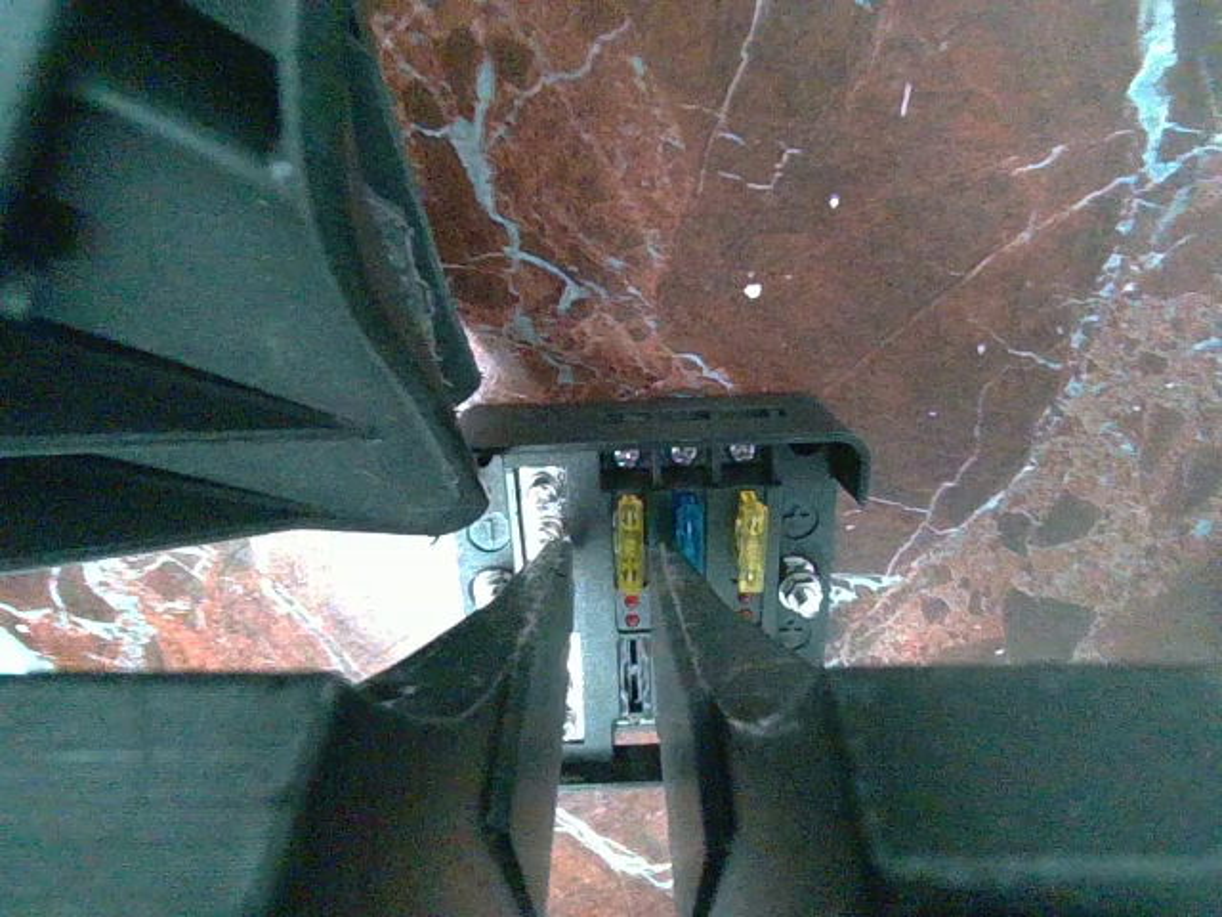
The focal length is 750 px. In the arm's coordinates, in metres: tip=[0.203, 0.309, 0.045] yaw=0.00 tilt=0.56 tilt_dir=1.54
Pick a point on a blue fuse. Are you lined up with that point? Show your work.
Blue fuse: at (690, 507)
Going straight down, the gripper lands at: (588, 540)
Error right in the picture ≈ 0.021 m
Error up in the picture ≈ 0.008 m
Picture right, in the arm's axes = (cos(yaw), sin(yaw)) = (cos(0.00), sin(0.00)) = (1.000, 0.000)
Picture up, in the arm's axes = (-sin(yaw), cos(yaw)) = (0.000, 1.000)
Move = error right × picture right + error up × picture up = 0.021 × (1.000, 0.000) + 0.008 × (0.000, 1.000) = (0.021, 0.008) m
Goal = tip + move = (0.203, 0.309) + (0.021, 0.008) = (0.224, 0.317) m
Length of the move = √(0.021² + 0.008²) = 0.022 m
Lined up (within 0.02 m)? 0.022 ≥ 0.02, so no
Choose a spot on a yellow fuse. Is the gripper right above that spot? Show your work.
Yellow fuse: at (753, 514)
Going straight down, the gripper lands at: (588, 540)
Error right in the picture ≈ 0.033 m
Error up in the picture ≈ 0.007 m
Picture right, in the arm's axes = (cos(yaw), sin(yaw)) = (cos(0.00), sin(0.00)) = (1.000, 0.000)
Picture up, in the arm's axes = (-sin(yaw), cos(yaw)) = (0.000, 1.000)
Move = error right × picture right + error up × picture up = 0.033 × (1.000, 0.000) + 0.007 × (0.000, 1.000) = (0.033, 0.007) m
Goal = tip + move = (0.203, 0.309) + (0.033, 0.007) = (0.236, 0.316) m
Length of the move = √(0.033² + 0.007²) = 0.034 m
Lined up (within 0.02 m)? 0.034 ≥ 0.02, so no
